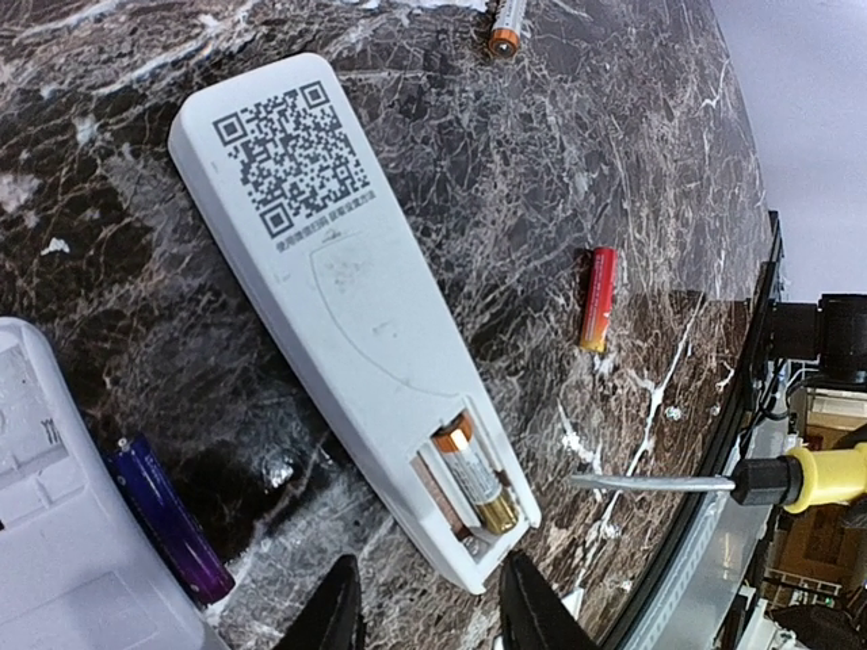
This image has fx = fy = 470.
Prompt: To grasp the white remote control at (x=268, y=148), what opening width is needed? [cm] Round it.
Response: I'd say 4 cm.

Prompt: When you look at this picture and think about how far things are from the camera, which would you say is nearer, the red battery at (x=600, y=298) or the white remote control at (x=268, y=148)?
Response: Closer: the white remote control

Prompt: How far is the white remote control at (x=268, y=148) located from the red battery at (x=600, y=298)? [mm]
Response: That's roughly 140 mm.

